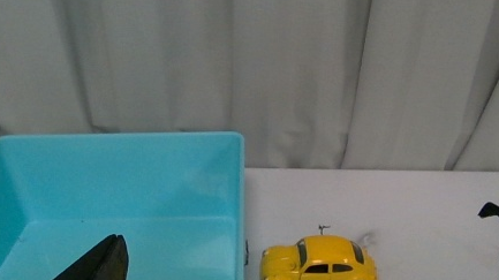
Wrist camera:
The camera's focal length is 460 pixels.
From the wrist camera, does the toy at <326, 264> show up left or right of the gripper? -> right
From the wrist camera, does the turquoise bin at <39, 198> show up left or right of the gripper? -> left
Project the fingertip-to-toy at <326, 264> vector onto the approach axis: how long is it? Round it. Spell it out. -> twenty-one centimetres
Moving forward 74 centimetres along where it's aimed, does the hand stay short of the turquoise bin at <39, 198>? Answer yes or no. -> no
